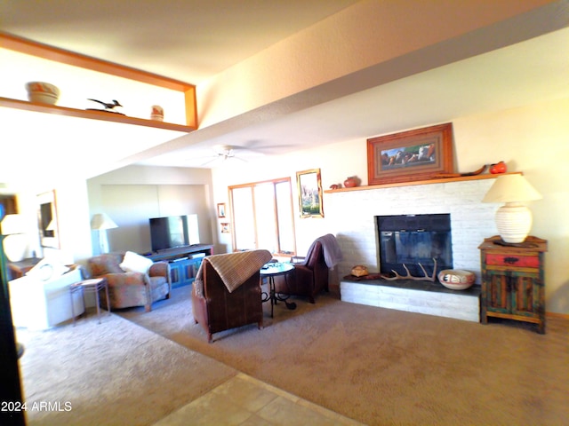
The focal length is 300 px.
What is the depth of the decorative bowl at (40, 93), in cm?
182.8
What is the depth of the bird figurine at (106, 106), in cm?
216.3
